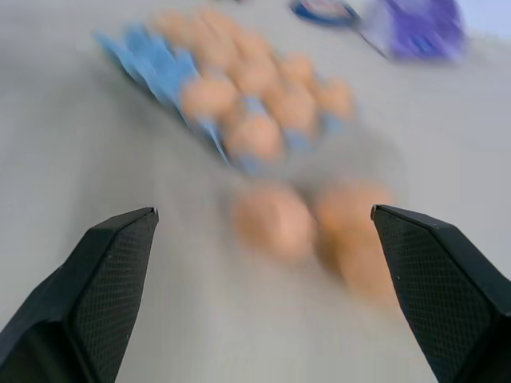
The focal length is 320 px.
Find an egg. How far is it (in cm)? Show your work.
Pixel: (208, 100)
Endpoints: (180, 99), (237, 96)
Apparent size = √((237 - 180)² + (99 - 96)²) = 57 px
Actual size ≈ 4.5 cm
Distance = focal length · actual size / apparent size = 320 · 4.5 / 57 = 25.3 cm
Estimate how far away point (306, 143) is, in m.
0.261
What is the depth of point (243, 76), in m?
0.271
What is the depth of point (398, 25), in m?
0.451
